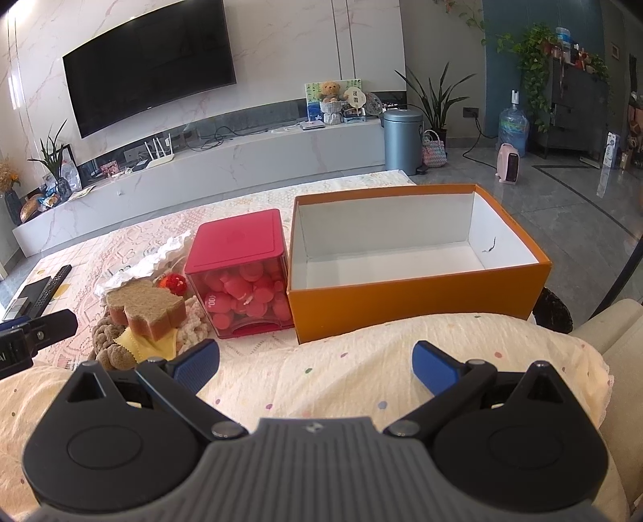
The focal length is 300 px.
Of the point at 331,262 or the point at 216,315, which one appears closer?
the point at 216,315

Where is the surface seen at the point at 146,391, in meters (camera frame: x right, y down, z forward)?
(-0.051, 0.036, 0.075)

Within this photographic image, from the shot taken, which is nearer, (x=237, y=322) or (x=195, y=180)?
(x=237, y=322)

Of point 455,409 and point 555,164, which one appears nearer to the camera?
point 455,409

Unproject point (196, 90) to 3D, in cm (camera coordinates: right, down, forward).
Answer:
(-75.4, -112.7, 152.7)

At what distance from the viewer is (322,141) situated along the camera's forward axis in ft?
5.709

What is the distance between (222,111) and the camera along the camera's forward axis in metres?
1.728

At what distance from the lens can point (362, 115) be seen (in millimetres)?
1772

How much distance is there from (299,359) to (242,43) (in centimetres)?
201.1

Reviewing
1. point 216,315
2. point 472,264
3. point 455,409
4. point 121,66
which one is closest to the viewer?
point 455,409

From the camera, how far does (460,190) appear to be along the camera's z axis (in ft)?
1.379

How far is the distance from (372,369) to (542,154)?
2815 millimetres

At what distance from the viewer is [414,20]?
1476mm

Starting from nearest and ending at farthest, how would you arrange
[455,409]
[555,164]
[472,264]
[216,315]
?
[455,409], [216,315], [472,264], [555,164]

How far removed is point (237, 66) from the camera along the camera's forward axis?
155.4 centimetres

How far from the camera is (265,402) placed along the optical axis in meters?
0.192

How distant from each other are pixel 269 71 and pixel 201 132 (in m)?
0.617

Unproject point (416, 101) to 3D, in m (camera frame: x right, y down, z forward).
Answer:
(0.720, -1.238, 1.864)

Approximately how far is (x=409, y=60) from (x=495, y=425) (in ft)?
7.554

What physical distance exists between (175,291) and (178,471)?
39.8 centimetres

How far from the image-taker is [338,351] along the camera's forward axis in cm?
20.6

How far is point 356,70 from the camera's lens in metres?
1.692

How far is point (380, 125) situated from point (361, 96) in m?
0.254
